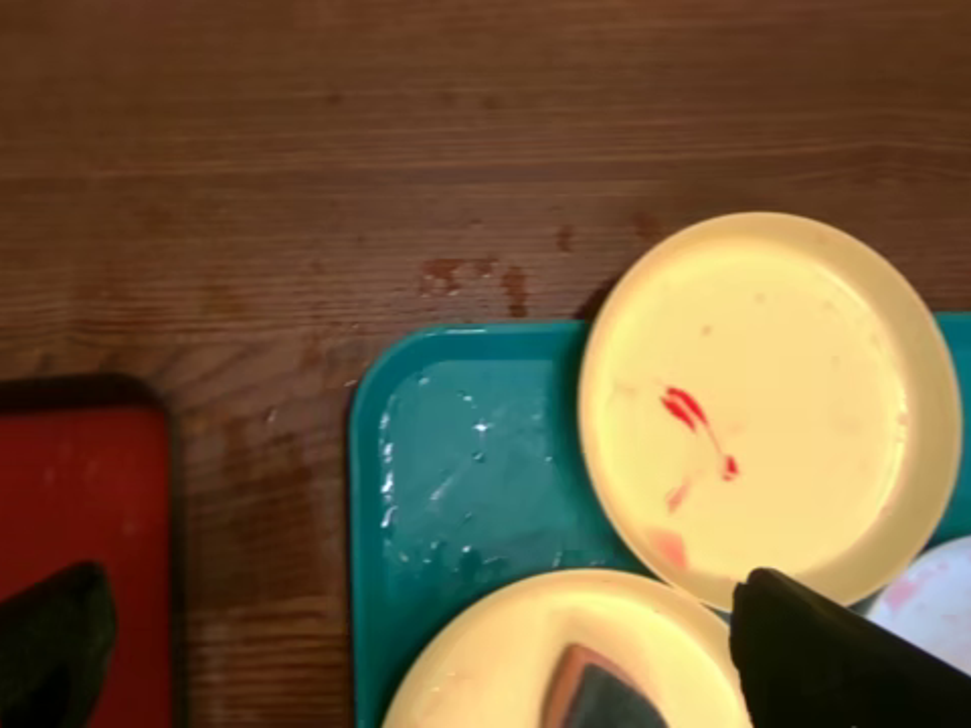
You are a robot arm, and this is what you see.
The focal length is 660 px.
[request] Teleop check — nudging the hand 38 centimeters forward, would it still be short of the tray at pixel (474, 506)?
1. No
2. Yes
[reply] 1
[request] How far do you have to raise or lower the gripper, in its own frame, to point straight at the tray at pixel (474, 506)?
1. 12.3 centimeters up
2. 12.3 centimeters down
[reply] 2
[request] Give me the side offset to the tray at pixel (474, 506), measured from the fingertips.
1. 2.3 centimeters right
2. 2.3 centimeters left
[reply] 1
